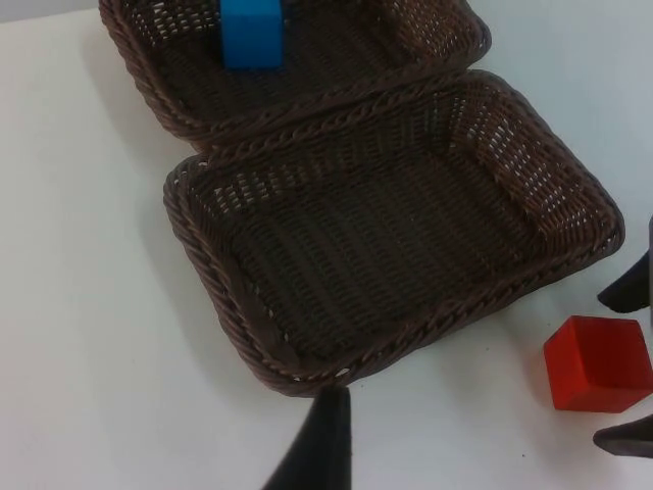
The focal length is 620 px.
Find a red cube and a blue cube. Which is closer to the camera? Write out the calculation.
Red cube: pixel (599, 362), depth ~ 40.6 cm
Blue cube: pixel (250, 31), depth ~ 52.5 cm
Comparison: 40.6 < 52.5
Closer: red cube
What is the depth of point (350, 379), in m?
0.370
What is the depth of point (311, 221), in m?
0.482
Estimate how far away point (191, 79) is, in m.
0.544
